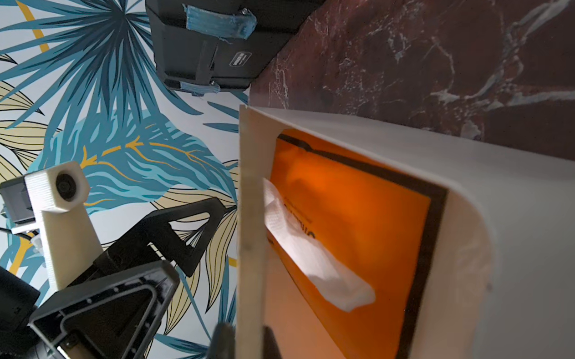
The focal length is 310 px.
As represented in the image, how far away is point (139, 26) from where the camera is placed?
1.988 ft

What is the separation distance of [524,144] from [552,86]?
0.02 meters

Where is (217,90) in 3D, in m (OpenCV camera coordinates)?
(-0.134, -0.158, 0.562)

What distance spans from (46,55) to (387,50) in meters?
0.64

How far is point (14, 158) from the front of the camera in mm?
522

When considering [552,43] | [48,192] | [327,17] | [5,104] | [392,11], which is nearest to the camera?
[552,43]

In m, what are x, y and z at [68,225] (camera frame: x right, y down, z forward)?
(-0.164, 0.032, 0.212)

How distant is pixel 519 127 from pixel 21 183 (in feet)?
0.96

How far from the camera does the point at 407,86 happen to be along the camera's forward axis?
21.4 centimetres

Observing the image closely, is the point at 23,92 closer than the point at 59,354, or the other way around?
the point at 59,354

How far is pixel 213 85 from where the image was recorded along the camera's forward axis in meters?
0.54

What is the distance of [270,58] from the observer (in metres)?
0.46

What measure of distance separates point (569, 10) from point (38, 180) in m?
0.29

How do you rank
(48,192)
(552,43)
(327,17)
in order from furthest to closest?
(327,17) → (48,192) → (552,43)

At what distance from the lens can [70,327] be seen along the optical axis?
0.16 metres

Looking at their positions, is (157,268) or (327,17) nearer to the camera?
(157,268)

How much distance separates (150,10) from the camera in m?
0.32

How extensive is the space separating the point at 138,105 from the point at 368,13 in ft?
1.71

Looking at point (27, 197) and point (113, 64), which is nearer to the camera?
point (27, 197)

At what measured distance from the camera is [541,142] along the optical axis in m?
0.14

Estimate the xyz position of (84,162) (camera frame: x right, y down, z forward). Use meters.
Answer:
(-0.407, -0.032, 0.568)

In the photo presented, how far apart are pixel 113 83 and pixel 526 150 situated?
0.66m

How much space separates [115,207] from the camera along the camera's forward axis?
591 millimetres
